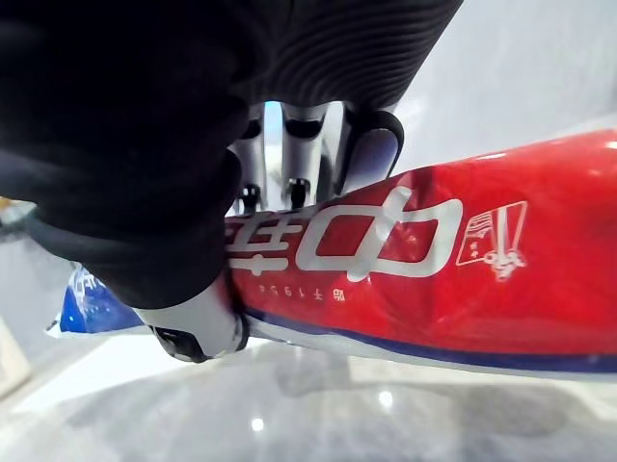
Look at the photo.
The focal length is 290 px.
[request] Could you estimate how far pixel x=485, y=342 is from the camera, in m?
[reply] 0.062 m.
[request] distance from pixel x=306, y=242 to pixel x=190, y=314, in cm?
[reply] 3.9 cm.
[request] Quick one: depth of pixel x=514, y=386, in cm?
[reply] 14.1 cm.
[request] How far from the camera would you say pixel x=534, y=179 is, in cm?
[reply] 6.2 cm.
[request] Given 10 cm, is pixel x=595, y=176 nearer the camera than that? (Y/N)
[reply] Y.
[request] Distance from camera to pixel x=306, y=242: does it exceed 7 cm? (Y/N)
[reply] Y.
